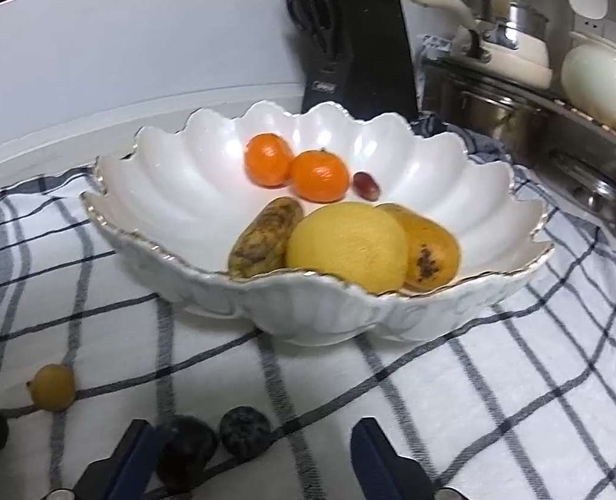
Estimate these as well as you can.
### How far is the spot at (84, 120) from me, looking through this camera?
[a] 831 mm
[b] 382 mm
b

### depth of the spot at (466, 221)
[a] 77 mm
[b] 263 mm
[c] 142 mm
[d] 484 mm
b

### depth check: the spot at (173, 152) beyond the spot at (157, 400)?
[a] Yes
[b] No
a

